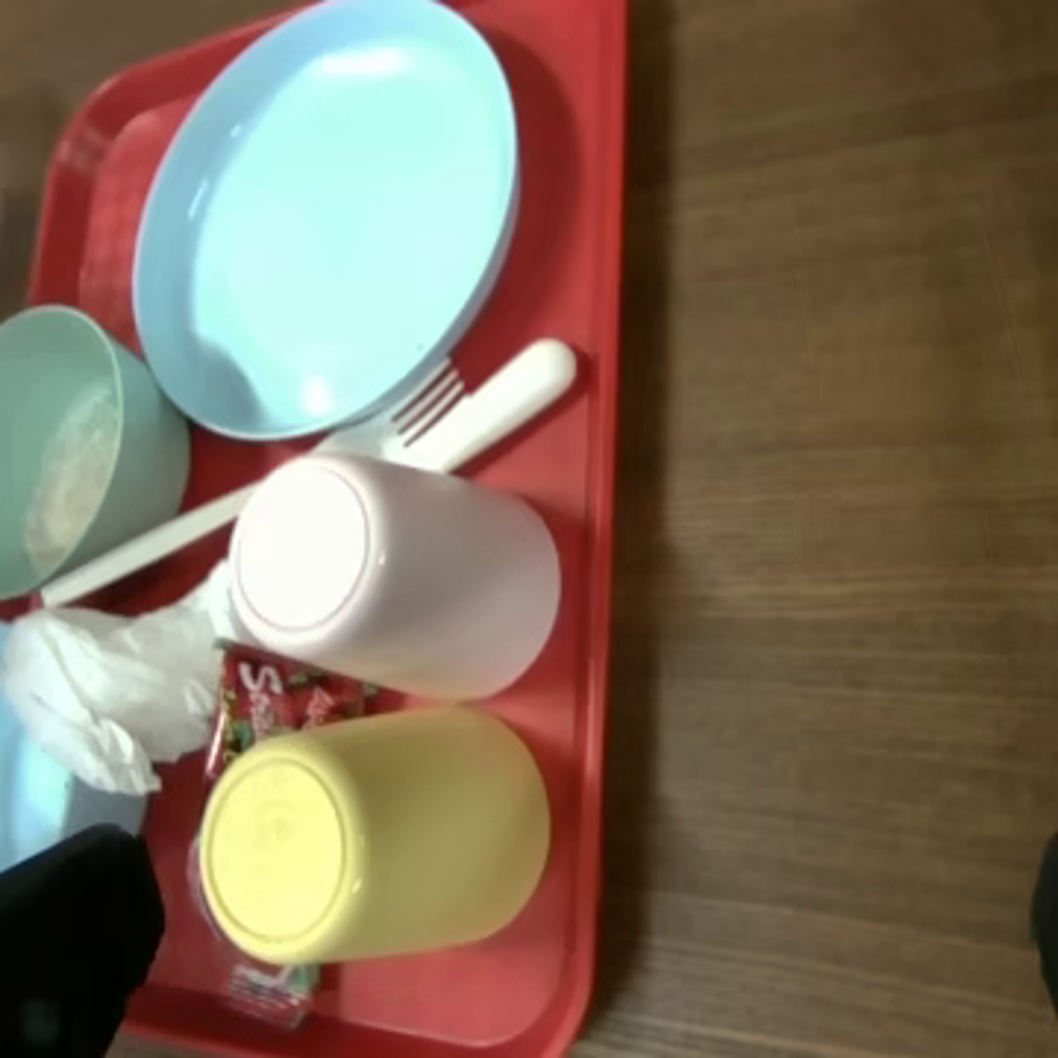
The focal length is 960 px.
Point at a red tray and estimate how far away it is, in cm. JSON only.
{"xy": [483, 997], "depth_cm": 29.9}
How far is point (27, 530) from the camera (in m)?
0.411
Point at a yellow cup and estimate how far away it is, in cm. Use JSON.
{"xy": [374, 827], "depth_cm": 23.6}
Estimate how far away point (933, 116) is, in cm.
29.9
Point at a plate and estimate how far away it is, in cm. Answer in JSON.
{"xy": [327, 216], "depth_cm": 39.0}
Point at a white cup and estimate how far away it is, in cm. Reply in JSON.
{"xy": [392, 559], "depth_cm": 24.5}
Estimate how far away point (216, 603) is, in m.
0.335
